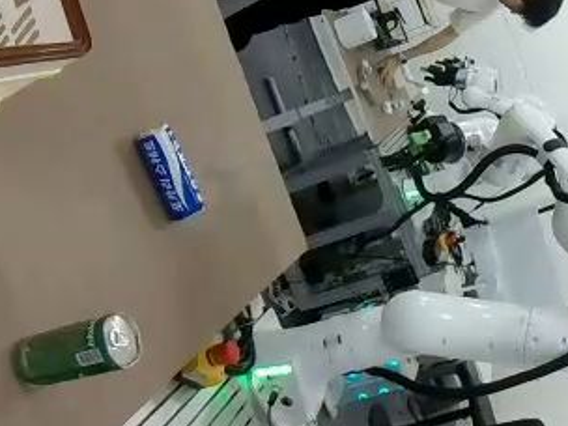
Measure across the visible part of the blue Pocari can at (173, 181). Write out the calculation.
True size: about 14.8 cm
Edges: (151, 131), (188, 215)
Size in pixels = sqrt((188 - 151)^2 + (215 - 131)^2) = 92 px
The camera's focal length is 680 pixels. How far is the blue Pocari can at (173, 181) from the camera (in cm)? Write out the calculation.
Depth = focal length * true size / size in pixels = 680 * 14.8 / 92 = 109.4 cm
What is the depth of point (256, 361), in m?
1.208
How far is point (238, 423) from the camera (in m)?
1.114
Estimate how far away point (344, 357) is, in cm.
118.9
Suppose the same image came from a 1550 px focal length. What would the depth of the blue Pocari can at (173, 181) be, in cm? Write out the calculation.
Depth = focal length * true size / size in pixels = 1550 * 14.8 / 92 = 249.3 cm
